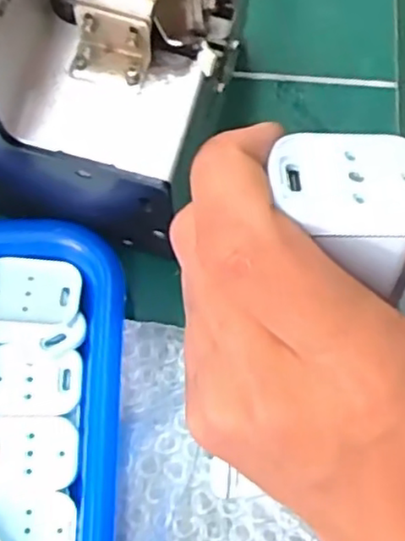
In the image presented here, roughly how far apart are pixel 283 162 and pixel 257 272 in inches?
1.25

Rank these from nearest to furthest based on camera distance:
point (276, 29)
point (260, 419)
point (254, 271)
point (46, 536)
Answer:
point (254, 271) → point (260, 419) → point (46, 536) → point (276, 29)

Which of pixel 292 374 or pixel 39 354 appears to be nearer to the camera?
pixel 292 374

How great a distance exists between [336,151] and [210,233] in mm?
41

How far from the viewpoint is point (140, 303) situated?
11.71 inches

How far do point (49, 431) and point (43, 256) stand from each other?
72 millimetres

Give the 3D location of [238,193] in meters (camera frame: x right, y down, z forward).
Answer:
(0.008, -0.016, 0.148)

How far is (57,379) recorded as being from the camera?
273 mm

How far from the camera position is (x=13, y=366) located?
0.274 metres

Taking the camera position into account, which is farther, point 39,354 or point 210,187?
point 39,354

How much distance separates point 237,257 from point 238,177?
0.75 inches

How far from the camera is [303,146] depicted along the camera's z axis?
16.5 cm

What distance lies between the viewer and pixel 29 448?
265 millimetres

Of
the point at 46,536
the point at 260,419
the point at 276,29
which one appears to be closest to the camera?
the point at 260,419

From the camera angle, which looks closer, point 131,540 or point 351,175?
point 351,175

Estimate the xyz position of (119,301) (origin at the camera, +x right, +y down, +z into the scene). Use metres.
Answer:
(-0.033, 0.013, 0.272)

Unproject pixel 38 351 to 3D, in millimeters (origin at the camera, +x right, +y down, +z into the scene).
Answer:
(-66, 33, 275)

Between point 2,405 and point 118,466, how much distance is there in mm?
52

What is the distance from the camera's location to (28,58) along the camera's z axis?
23.9 cm

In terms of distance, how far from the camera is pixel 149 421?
27.5 cm

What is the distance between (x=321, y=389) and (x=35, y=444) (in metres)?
0.152

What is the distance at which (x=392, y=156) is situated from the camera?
0.535ft

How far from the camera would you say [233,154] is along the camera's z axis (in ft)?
0.505
